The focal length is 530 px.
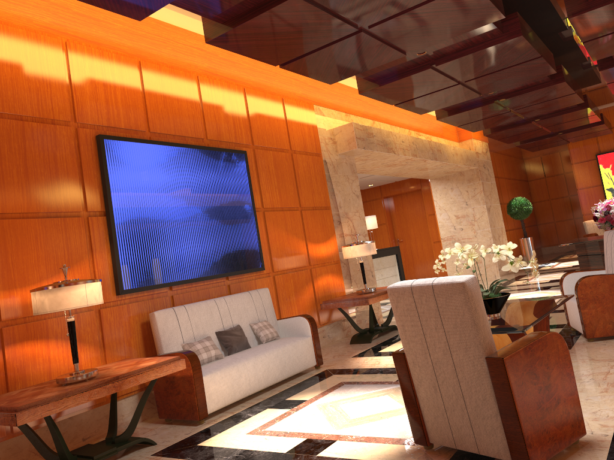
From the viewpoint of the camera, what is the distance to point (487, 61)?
677 centimetres

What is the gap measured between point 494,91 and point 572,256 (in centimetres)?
963

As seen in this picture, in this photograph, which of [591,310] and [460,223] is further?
[460,223]

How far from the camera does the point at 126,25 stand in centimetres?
538

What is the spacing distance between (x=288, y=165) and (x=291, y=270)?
1430 millimetres

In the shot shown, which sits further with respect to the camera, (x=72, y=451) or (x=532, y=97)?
(x=532, y=97)

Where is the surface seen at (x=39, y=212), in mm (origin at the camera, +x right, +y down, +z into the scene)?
(-2139, 29, 4254)

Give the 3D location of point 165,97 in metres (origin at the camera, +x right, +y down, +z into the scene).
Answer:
(-1.49, -1.17, 5.58)

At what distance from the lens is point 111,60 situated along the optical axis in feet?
16.8

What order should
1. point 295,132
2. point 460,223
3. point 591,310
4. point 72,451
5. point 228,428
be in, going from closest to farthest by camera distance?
point 72,451 < point 228,428 < point 591,310 < point 295,132 < point 460,223

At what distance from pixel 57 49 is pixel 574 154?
15585mm

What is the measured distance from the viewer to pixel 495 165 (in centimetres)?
1587

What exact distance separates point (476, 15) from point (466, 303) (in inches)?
147

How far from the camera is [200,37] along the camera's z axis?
6259 millimetres

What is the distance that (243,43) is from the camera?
5032 millimetres

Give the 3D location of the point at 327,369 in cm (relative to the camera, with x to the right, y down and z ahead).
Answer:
(22, 169, 557)

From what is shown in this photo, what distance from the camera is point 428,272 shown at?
15.8 m

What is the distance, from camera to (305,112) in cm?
777

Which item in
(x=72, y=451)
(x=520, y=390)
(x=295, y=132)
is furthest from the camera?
(x=295, y=132)

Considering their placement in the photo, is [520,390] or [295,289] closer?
[520,390]

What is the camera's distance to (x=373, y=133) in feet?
28.8

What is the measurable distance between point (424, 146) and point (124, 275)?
7291 millimetres

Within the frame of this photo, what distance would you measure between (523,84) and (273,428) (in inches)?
275
